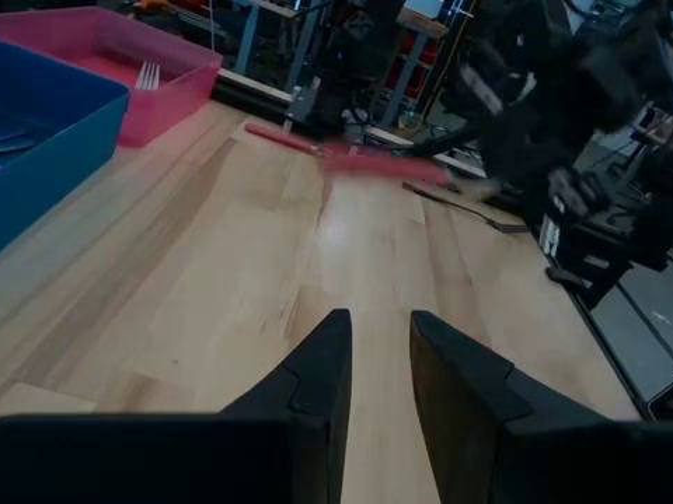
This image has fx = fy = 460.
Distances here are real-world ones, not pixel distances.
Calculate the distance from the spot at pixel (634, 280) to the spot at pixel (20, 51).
Around 353.5 cm
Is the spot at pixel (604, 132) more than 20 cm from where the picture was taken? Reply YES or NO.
YES
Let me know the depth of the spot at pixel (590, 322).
Around 51.9 cm
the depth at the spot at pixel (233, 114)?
Around 66.7 cm
